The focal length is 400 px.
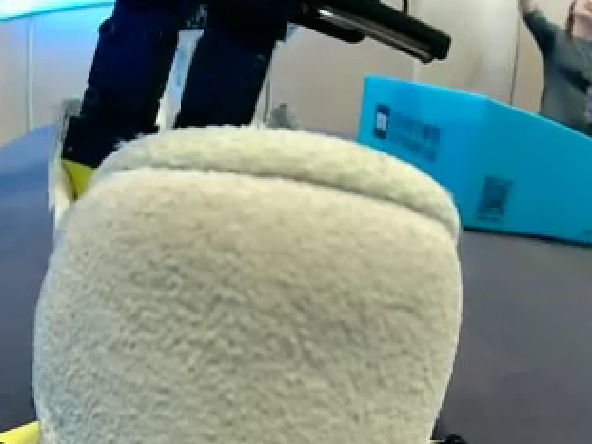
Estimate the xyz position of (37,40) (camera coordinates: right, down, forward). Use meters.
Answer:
(-1.152, -0.916, 1.477)

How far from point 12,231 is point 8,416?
20.5 centimetres

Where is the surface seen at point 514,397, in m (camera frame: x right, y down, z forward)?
(0.123, 0.086, 0.178)

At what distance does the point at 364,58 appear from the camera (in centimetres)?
168.3

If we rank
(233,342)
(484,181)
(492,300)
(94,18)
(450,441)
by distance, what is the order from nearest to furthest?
(233,342), (450,441), (492,300), (484,181), (94,18)

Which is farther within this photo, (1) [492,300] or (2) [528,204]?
(2) [528,204]

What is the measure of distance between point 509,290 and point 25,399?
0.334 meters

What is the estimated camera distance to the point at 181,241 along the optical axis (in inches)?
1.91

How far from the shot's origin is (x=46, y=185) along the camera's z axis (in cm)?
37.6

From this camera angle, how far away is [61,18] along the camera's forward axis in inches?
57.50

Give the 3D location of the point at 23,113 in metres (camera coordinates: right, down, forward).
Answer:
(-1.294, -0.588, 1.598)

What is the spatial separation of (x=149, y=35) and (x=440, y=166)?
420mm

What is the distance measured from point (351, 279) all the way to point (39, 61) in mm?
2048

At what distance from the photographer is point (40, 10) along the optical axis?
1394 millimetres

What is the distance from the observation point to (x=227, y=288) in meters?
0.048

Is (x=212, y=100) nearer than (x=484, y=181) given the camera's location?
Yes

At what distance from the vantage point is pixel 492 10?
165.3cm

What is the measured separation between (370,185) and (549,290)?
34.1 centimetres

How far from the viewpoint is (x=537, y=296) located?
294 mm

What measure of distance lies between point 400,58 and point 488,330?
1627 millimetres

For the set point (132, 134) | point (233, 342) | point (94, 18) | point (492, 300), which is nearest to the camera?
point (233, 342)

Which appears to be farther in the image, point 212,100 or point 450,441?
point 212,100

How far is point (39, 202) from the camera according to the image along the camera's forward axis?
331mm
